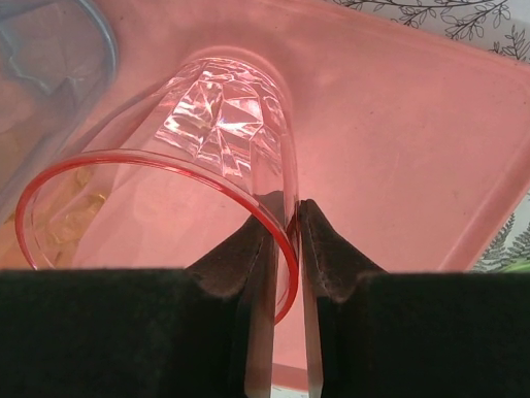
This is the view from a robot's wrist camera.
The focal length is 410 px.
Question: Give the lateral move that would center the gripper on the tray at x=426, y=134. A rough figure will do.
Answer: I'd say 7 centimeters to the right.

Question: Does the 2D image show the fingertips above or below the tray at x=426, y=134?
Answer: In the 2D image, the fingertips are below the tray at x=426, y=134.

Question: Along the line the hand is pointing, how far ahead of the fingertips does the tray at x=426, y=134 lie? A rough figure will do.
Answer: Around 5 centimeters to go.

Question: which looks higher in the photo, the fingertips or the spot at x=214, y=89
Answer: In the photo, the spot at x=214, y=89 appears higher than the fingertips.

